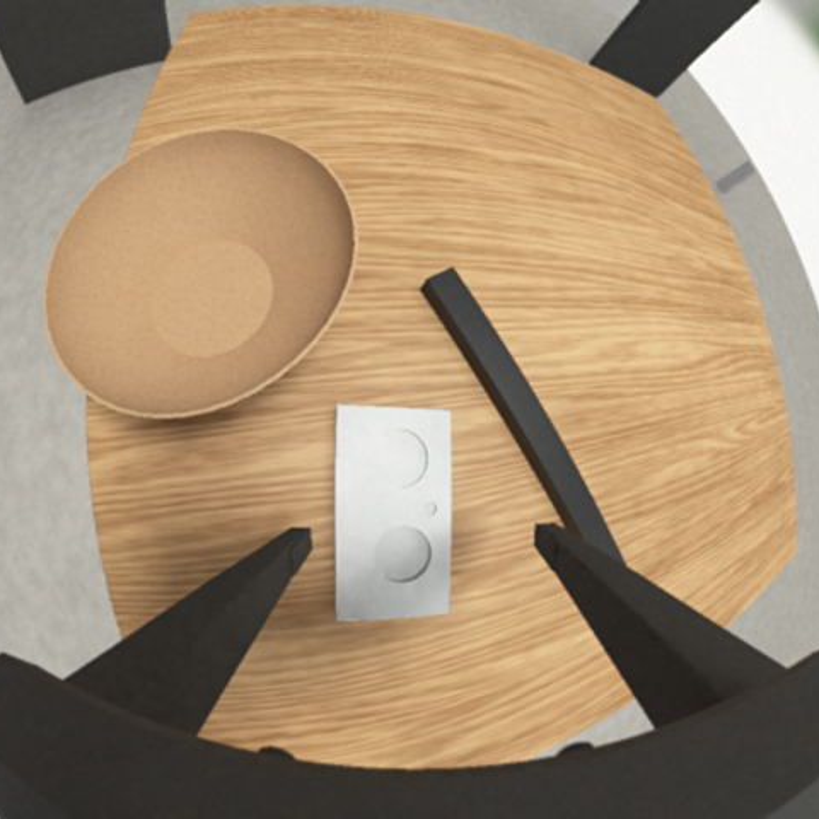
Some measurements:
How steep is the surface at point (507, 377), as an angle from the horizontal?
~0 deg
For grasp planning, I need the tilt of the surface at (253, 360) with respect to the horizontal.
~47 deg
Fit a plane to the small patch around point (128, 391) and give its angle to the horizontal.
~59 deg
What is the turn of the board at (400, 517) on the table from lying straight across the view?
~90 deg
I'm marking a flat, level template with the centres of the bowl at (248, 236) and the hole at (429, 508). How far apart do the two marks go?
~6.6 in
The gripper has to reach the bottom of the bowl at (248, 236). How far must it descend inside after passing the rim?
~2.1 in
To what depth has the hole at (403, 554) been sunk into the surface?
~0.2 in
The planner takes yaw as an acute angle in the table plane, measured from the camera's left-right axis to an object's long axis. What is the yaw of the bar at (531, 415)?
~57 deg
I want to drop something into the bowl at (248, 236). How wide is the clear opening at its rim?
~5.9 in
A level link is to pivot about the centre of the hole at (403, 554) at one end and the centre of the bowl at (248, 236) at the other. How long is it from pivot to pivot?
~6.9 in
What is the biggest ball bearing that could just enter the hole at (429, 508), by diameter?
~0.3 in
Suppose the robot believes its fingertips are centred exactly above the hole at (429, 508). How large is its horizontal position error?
~0.7 in
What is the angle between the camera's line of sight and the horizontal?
~72 deg
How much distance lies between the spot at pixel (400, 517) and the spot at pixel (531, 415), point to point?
~3.7 in
